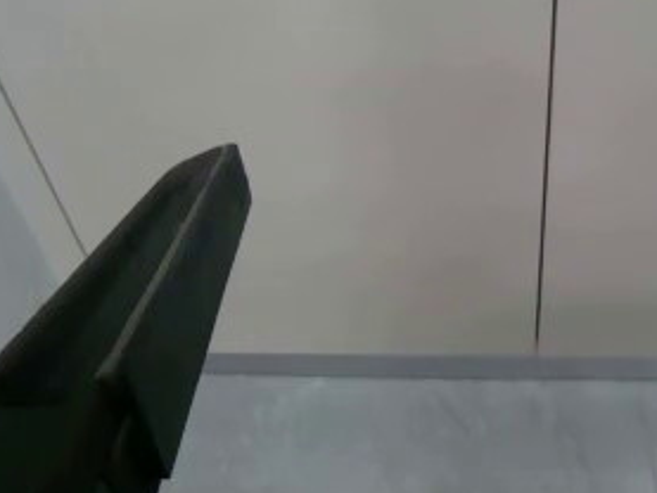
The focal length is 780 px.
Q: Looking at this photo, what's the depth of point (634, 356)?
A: Approximately 70.8 centimeters
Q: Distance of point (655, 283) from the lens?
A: Approximately 63.1 centimeters
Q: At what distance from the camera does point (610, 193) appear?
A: Approximately 57.0 centimeters
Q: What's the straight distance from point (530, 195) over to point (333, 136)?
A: Approximately 16.0 centimeters
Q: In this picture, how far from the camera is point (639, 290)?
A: Approximately 64.1 centimeters
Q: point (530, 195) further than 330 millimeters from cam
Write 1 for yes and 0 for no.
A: 1
